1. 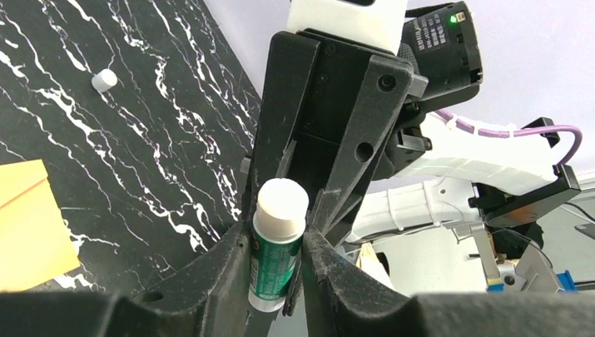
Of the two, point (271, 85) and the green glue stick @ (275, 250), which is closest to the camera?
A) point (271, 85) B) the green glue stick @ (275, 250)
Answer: B) the green glue stick @ (275, 250)
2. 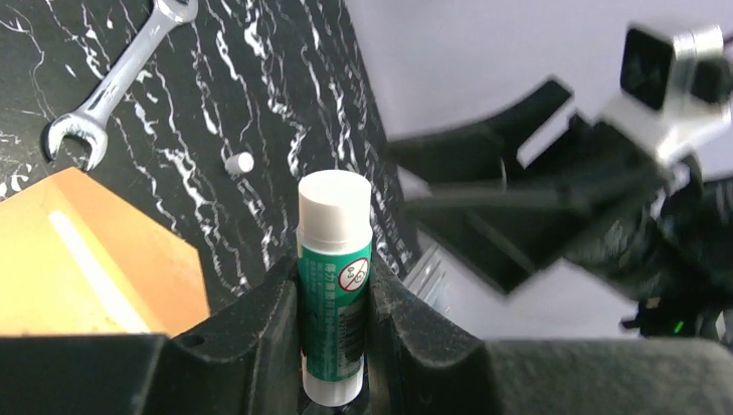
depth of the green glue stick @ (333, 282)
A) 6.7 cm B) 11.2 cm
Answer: B) 11.2 cm
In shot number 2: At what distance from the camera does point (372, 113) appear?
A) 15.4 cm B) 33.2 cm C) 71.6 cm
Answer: C) 71.6 cm
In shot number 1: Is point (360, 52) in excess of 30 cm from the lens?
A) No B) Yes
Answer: A) No
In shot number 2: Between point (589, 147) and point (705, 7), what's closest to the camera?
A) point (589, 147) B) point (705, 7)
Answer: A) point (589, 147)
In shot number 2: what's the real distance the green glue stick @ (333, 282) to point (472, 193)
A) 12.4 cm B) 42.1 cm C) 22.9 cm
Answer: A) 12.4 cm
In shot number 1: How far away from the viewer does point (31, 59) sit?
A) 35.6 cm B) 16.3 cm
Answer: A) 35.6 cm
